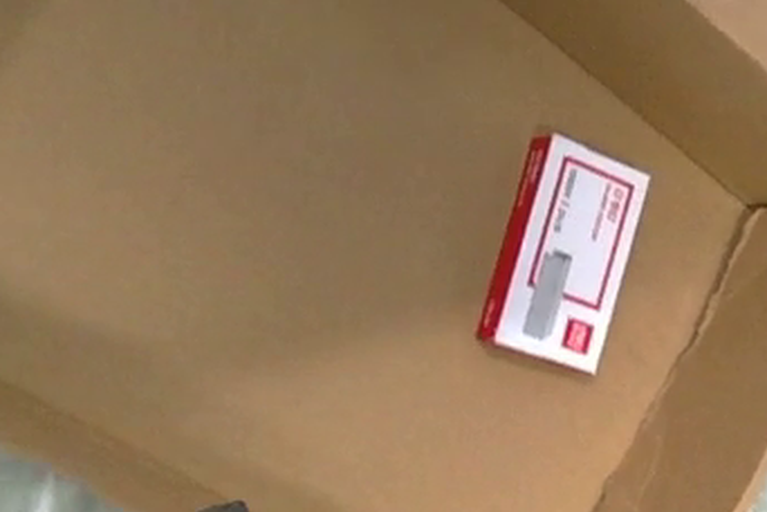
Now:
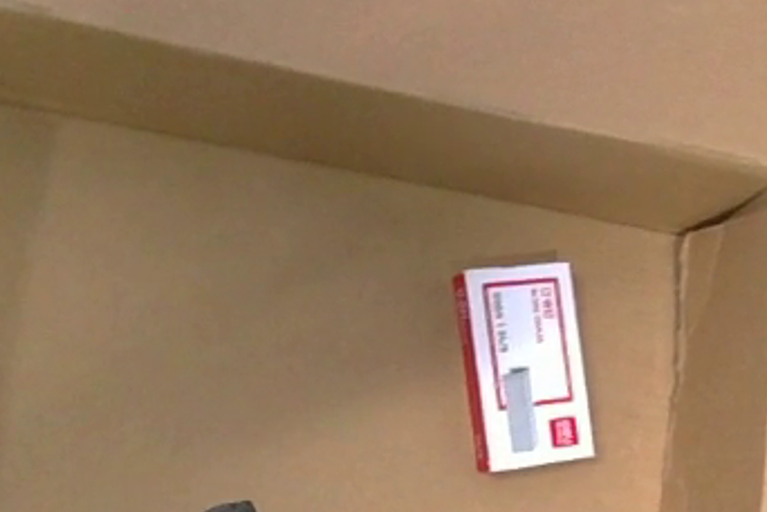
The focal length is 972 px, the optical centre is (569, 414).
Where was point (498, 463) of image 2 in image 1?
[504, 336]
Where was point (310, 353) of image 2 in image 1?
[364, 141]
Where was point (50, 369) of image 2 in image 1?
[90, 19]
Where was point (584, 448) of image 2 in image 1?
[589, 360]
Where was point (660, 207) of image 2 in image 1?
[752, 168]
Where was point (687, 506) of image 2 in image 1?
[659, 462]
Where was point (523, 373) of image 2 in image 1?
[564, 261]
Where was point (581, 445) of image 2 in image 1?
[588, 357]
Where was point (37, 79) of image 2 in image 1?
out of view
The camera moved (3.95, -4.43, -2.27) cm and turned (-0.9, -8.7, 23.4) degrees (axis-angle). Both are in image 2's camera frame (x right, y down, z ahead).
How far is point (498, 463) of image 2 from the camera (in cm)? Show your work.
Same point in image 1: (504, 336)
Lens distortion: small
With the camera's turn undone = (504, 336) rotated by (0.9, 8.7, -23.4) degrees = (619, 324)
Disparity in y = 324 − 463 = -139 px
Pixels from centre = 324 − 414 = -90 px
Depth = (focal length × move down − pixels from centre × move ahead) ÷ disparity = (972 × (-4.43) − (-90) × (-2.27)) ÷ (-139) = (-4305.96 − 204.3) ÷ (-139) = -4510.26 ÷ (-139) = 32.4 cm
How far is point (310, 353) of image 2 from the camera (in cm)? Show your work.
Same point in image 1: (364, 141)
Lens distortion: small
With the camera's turn undone = (364, 141) rotated by (0.9, 8.7, -23.4) degrees = (418, 205)
Disparity in y = 205 − 353 = -148 px
Pixels from centre = 205 − 414 = -209 px
Depth = (focal length × move down − pixels from centre × move ahead) ÷ disparity = (972 × (-4.43) − (-209) × (-2.27)) ÷ (-148) = (-4305.96 − 474.43) ÷ (-148) = -4780.39 ÷ (-148) = 32.3 cm
